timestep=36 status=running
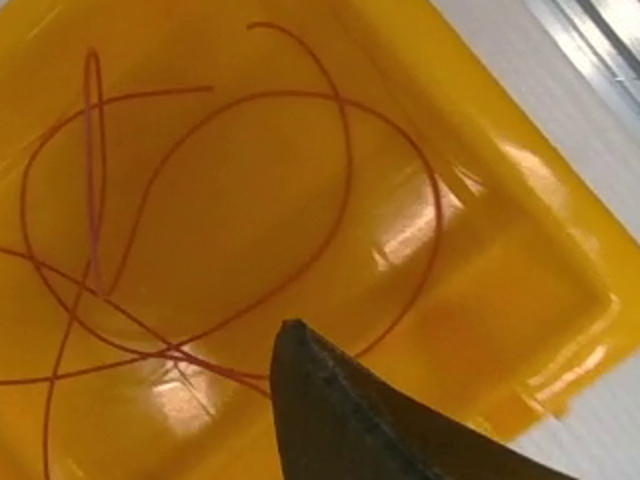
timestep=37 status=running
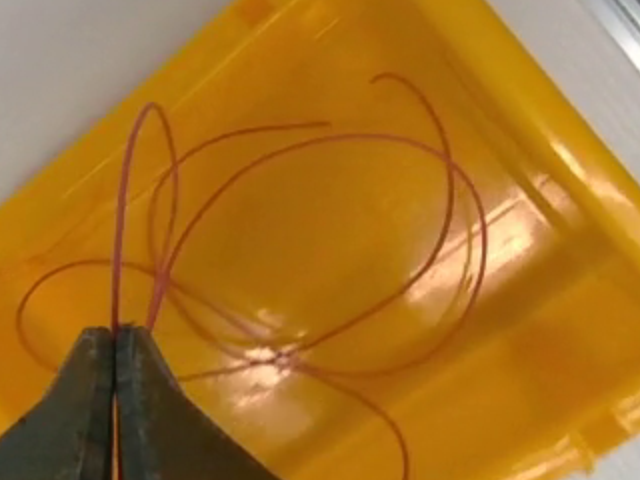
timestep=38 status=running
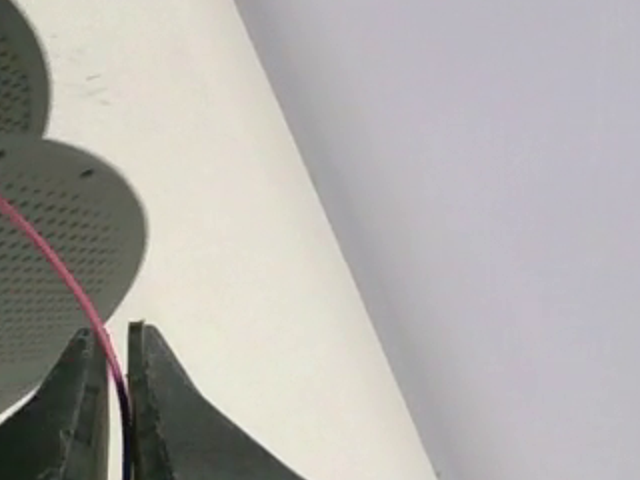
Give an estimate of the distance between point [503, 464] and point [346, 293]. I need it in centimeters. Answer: 17.9 centimeters
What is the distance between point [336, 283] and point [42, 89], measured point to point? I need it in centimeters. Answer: 50.5 centimeters
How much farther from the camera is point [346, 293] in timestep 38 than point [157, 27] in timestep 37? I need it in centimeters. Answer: 49.0 centimeters
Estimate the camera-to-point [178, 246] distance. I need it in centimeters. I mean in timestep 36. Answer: 23.4 centimeters
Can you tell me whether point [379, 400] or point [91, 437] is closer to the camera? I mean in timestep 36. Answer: Point [379, 400]
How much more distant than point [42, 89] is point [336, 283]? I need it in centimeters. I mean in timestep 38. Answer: 48.9 centimeters
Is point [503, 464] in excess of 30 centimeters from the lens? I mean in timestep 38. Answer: Yes
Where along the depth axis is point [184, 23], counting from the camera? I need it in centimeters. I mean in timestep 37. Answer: 25.5 centimeters
